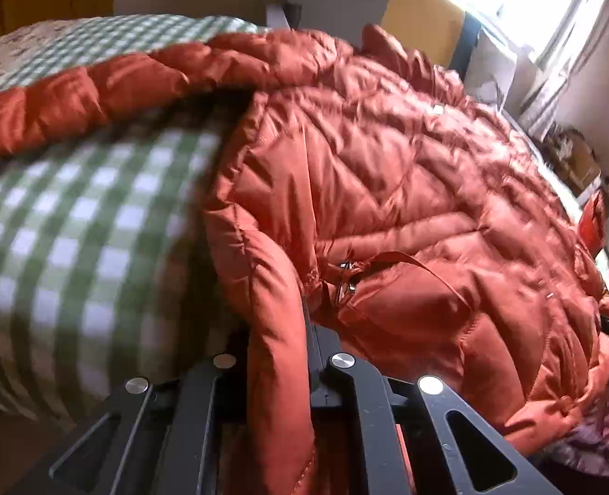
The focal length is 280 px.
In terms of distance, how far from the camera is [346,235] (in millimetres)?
148

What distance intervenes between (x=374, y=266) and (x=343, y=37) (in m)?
1.086

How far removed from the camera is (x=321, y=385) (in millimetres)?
73

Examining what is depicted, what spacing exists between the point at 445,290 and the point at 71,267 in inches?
7.32

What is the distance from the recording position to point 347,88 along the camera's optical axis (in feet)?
0.725

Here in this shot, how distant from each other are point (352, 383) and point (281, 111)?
0.554 ft

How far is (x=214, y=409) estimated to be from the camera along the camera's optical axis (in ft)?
0.192

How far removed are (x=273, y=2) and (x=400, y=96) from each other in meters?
0.902

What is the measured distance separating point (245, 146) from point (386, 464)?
148 millimetres

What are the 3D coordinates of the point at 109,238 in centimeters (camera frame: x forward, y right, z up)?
(13.0, -10.6, 0.4)

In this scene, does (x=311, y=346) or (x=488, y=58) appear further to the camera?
(x=488, y=58)

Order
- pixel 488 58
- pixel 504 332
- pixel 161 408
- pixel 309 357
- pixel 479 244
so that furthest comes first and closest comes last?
pixel 488 58, pixel 479 244, pixel 504 332, pixel 309 357, pixel 161 408

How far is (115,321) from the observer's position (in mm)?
106

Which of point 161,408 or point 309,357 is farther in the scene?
point 309,357

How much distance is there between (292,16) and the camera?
2.423ft

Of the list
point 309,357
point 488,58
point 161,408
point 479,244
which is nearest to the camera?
point 161,408

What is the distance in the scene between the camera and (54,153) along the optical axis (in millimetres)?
144

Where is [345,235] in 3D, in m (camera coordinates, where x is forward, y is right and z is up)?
(0.147, 0.021, 0.006)

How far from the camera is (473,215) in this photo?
0.175 meters

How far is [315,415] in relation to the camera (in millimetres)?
67

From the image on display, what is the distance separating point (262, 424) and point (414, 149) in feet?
0.682

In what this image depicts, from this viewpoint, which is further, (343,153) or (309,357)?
(343,153)

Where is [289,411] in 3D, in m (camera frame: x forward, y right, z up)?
(0.063, -0.003, -0.041)
